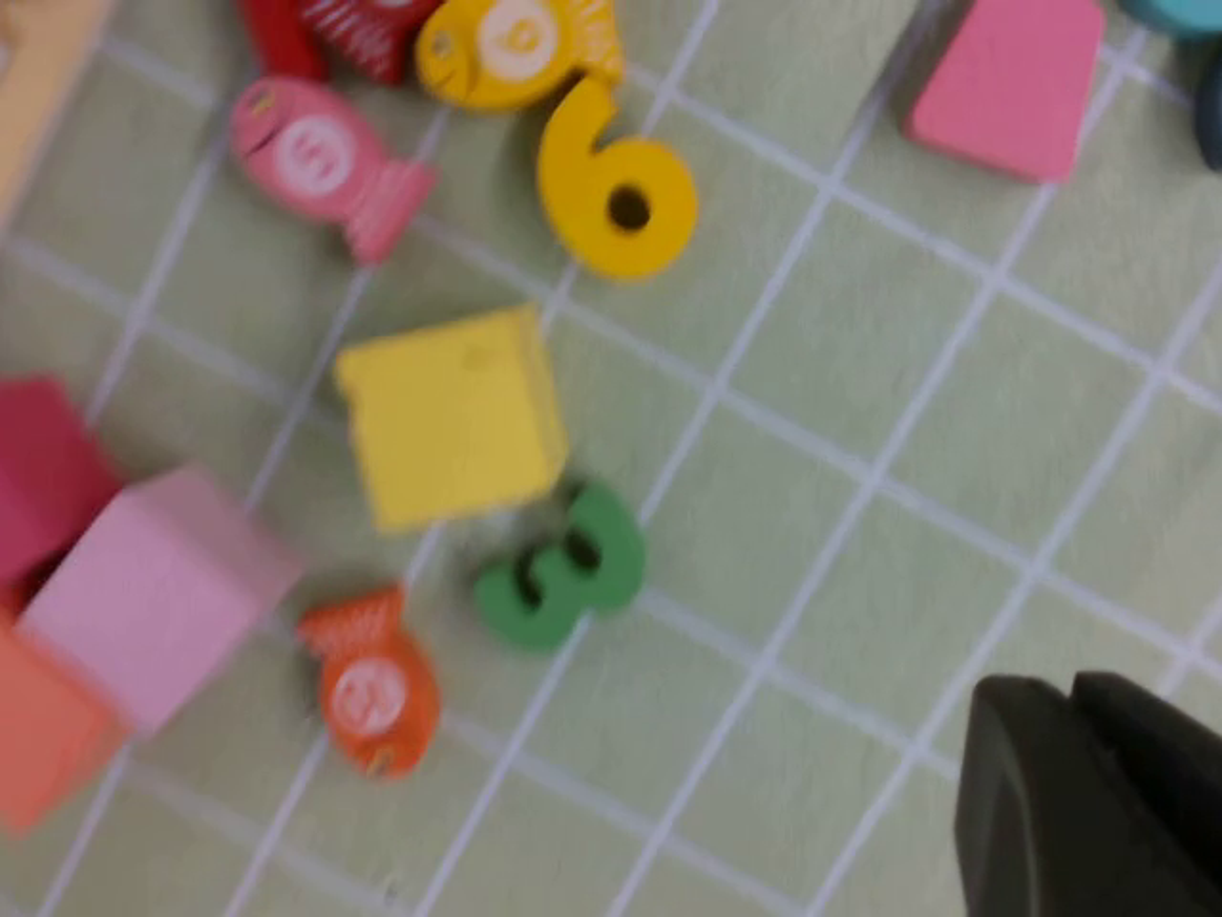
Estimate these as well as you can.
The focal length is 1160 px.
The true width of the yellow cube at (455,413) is 43 mm.
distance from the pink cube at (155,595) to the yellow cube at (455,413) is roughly 70 mm
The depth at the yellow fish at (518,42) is 229 mm.
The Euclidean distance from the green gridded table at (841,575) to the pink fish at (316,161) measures 140 mm.
